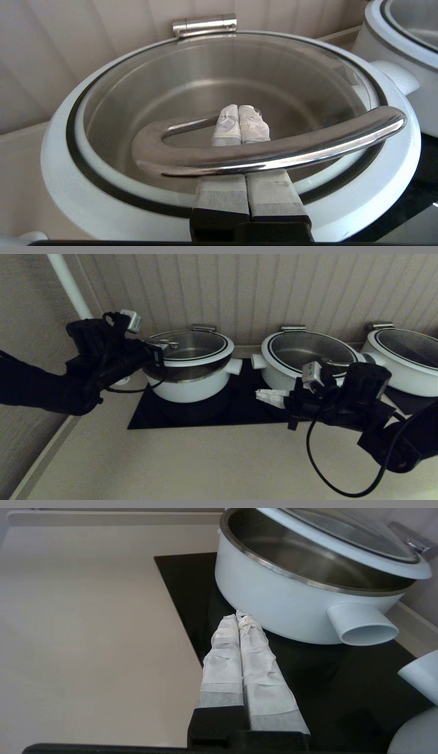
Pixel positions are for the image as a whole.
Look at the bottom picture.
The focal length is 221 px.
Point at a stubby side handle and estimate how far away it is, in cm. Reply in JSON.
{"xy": [362, 625], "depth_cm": 25.3}
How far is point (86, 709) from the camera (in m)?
0.236
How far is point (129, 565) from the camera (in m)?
0.435
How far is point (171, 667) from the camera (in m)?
0.288
